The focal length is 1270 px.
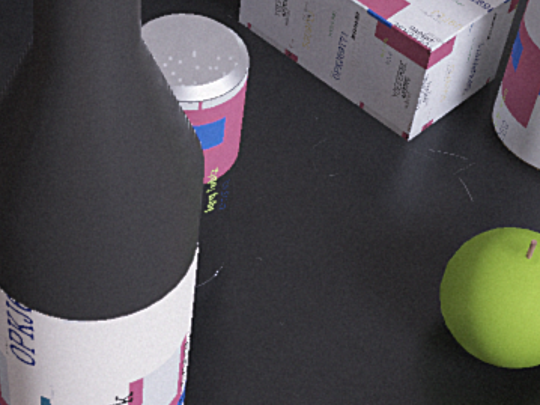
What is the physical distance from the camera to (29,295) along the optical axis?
15.94 inches

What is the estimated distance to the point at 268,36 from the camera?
730 mm

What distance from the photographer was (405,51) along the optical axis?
2.152ft

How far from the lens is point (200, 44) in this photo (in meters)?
0.527

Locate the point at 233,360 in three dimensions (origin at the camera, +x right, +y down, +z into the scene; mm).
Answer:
(-17, 72, 587)

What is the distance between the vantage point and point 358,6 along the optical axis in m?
0.663

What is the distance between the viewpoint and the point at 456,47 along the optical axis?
66.3 centimetres

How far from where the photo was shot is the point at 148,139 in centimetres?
37.7

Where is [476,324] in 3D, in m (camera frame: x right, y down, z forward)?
(0.089, 0.053, 0.568)

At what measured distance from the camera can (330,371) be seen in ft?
1.932

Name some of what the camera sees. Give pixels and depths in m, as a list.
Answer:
- box (376, 6): 0.661 m
- bottle (87, 211): 0.377 m
